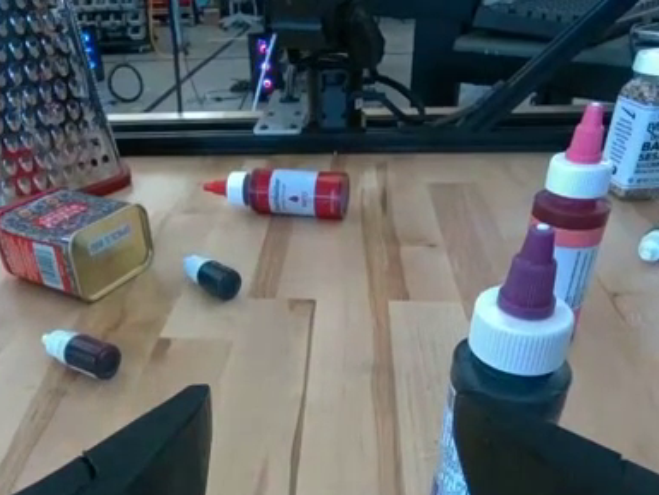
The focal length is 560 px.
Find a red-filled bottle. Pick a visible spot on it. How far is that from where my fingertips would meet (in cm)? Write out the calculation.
Where the fingertips would meet: pixel (335, 410), depth: about 11.0 cm
Red-filled bottle: pixel (276, 190), depth: about 43.3 cm
Forward = object depth - fingertip depth = 43.3 - 11.0 = 32.3 cm
Right of the fingertips: about -1.6 cm
Down from the fingertips: about -11.4 cm
Total distance = sqrt(forward^2 + right^2 + down^2) = sqrt(32.3^2 + (-1.6)^2 + (-11.4)^2) = 34.3 cm
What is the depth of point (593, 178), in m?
0.251
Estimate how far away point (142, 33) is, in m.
4.571
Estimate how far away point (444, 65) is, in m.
0.799
